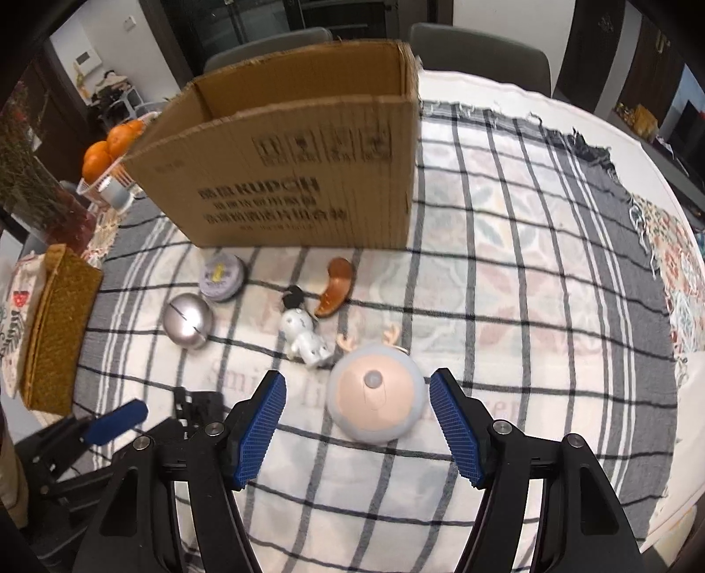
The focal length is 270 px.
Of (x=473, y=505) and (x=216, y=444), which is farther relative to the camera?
(x=473, y=505)

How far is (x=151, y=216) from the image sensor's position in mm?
315

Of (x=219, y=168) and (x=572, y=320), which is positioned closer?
(x=219, y=168)

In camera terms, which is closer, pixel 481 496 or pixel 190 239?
pixel 481 496

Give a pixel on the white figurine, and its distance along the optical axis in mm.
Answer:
[303,335], 203 mm

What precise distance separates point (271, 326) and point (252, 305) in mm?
30

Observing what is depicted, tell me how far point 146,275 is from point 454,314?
14.21 inches

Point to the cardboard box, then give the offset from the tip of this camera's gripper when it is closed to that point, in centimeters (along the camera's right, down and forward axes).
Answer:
[309, 175], offset (-3.2, -11.9, 3.1)

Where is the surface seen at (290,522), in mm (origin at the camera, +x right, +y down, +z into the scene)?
(-55, 181, 165)

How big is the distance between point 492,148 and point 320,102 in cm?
29.6

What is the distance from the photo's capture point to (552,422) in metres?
0.172

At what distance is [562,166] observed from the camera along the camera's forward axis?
10.89 inches

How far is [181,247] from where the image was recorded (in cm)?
28.0

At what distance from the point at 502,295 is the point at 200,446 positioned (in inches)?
9.50

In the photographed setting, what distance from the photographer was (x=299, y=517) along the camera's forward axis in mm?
167

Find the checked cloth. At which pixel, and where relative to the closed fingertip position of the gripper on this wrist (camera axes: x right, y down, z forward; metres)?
(507, 273), offset (0.140, -0.064, 0.097)

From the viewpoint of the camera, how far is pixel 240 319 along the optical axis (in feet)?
0.776

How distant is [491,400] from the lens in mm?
188

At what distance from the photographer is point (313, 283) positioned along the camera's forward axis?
0.792 feet

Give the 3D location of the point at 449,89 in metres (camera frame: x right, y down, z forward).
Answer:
(0.174, -0.400, 0.369)
